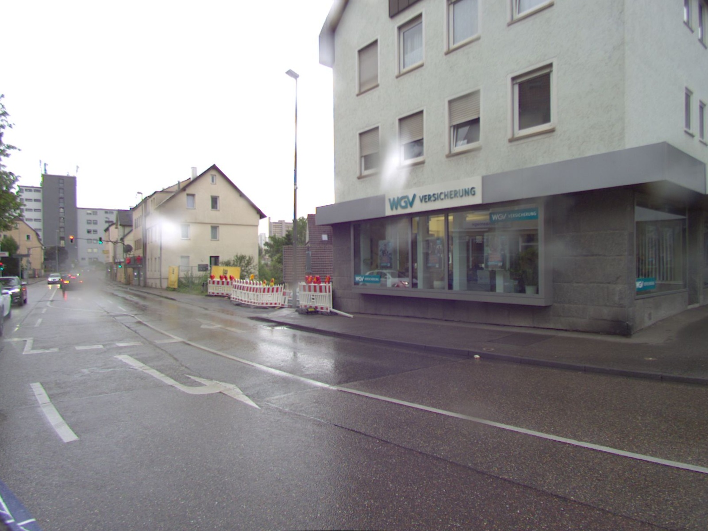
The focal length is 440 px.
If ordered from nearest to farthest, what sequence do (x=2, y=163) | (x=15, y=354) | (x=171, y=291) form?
(x=15, y=354)
(x=2, y=163)
(x=171, y=291)

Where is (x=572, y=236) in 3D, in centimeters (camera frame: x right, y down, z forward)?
(472, -60, 969)

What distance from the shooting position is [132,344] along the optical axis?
9.95 metres

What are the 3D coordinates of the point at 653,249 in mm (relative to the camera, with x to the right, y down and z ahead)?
(8851, -471, 13326)

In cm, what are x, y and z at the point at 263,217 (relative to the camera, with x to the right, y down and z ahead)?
(-930, -480, 4531)

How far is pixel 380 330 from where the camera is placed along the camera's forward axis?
11.3 meters

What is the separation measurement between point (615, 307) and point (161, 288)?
126 ft

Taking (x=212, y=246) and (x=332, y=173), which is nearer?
(x=332, y=173)

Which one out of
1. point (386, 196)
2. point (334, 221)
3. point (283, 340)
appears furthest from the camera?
point (283, 340)

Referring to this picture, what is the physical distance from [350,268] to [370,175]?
3.19 metres

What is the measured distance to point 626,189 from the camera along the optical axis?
29.1ft

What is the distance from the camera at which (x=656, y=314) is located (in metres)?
9.73

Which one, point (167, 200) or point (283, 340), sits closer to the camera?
point (283, 340)

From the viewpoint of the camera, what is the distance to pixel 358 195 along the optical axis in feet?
49.6

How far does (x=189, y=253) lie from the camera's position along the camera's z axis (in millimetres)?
41339

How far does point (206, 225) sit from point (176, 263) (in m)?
4.58

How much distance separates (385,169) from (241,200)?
1290 inches

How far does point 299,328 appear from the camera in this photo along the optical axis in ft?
42.4

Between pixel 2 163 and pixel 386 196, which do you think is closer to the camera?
pixel 386 196

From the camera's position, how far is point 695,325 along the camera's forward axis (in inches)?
370

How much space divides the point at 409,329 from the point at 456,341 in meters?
2.17

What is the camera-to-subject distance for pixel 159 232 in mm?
41697

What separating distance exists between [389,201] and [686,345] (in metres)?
7.71
